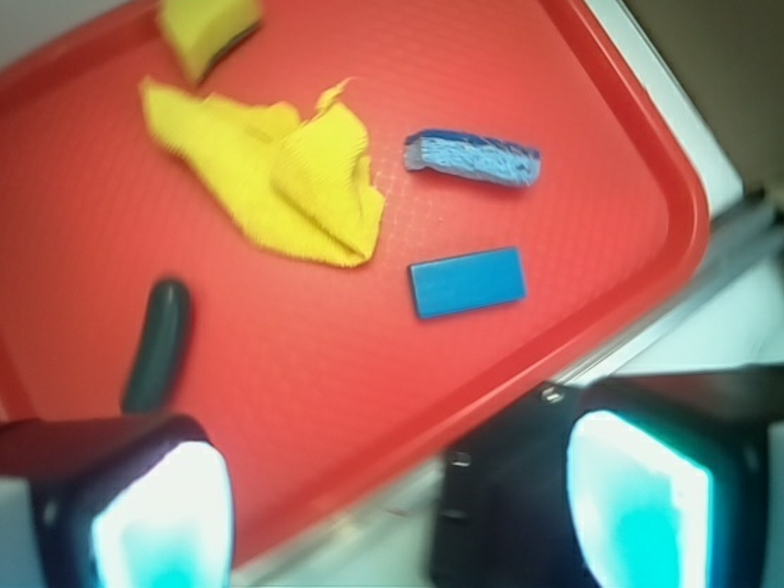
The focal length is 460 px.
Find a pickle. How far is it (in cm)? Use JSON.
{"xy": [158, 343], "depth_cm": 22.6}
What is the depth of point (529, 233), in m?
0.28
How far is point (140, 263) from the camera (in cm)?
25.2
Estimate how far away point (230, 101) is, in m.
0.27
